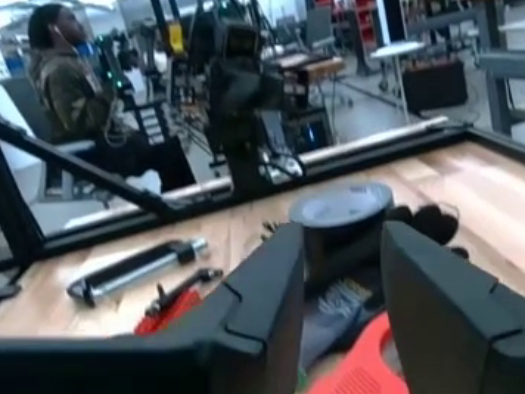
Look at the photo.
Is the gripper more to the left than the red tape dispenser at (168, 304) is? No.
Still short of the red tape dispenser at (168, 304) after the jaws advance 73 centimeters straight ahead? No.
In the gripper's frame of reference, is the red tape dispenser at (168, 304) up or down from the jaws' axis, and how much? 24.4 centimeters down.
